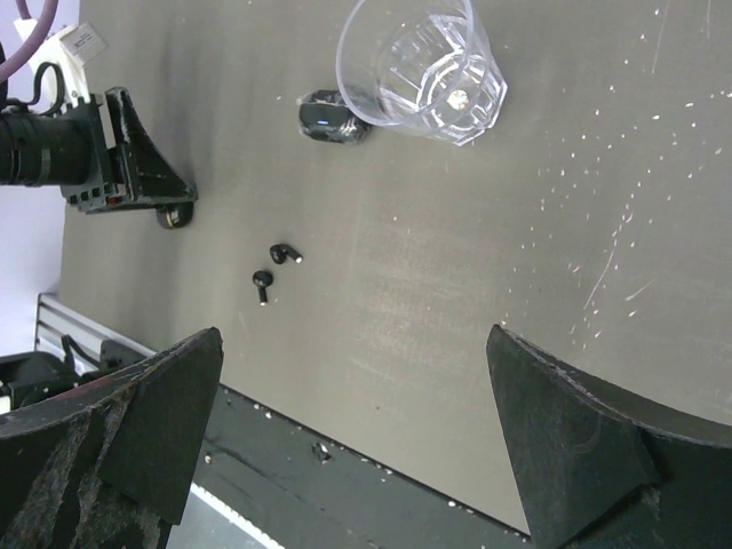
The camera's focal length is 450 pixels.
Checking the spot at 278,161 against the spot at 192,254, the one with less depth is the spot at 278,161.
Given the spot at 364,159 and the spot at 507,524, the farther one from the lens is the spot at 364,159.
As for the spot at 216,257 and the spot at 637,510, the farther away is the spot at 216,257.
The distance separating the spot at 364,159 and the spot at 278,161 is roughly 3.7in.
